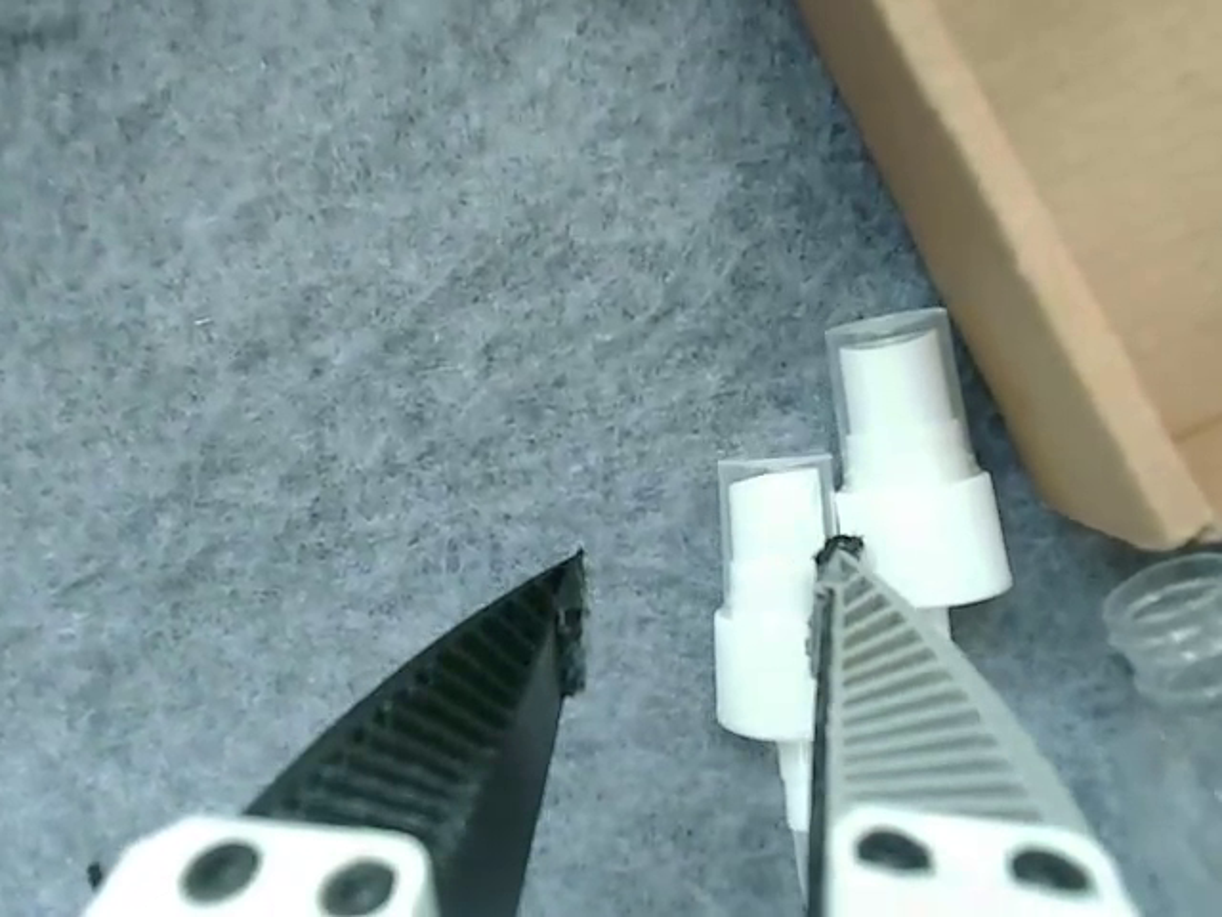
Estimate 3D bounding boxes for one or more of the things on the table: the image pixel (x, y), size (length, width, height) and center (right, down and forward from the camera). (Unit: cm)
white spray nozzle: [898, 402], [2.4, 1.7, 1.6], [4.2, -0.9, 12.9] cm

